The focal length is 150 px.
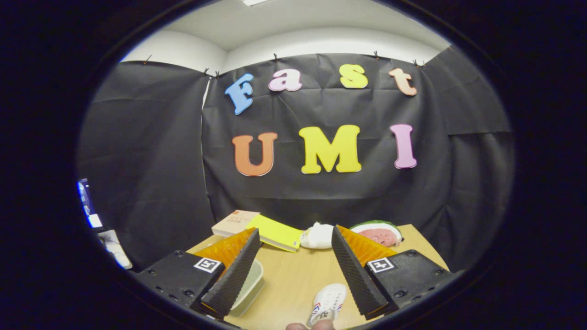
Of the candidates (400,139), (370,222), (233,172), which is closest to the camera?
(370,222)

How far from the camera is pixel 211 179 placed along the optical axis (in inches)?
36.95

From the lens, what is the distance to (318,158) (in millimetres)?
803

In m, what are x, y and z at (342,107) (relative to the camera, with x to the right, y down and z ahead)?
(0.254, -0.390, 0.744)

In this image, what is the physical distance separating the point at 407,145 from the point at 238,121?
1072 mm

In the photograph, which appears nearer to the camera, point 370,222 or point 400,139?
point 370,222

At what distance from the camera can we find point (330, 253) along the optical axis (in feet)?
1.76

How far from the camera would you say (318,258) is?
507 mm

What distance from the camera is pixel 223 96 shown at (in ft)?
3.00

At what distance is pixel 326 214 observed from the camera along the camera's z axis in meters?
0.80

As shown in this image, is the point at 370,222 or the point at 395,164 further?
the point at 395,164

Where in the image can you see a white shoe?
(328, 302)

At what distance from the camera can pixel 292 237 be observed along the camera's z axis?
0.62m

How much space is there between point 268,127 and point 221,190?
1.960 ft

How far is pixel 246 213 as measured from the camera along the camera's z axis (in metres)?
0.74

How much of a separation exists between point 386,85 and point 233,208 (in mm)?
1407

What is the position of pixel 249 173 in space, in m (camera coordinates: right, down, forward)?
(-0.303, 0.039, 0.891)

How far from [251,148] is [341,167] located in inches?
21.66
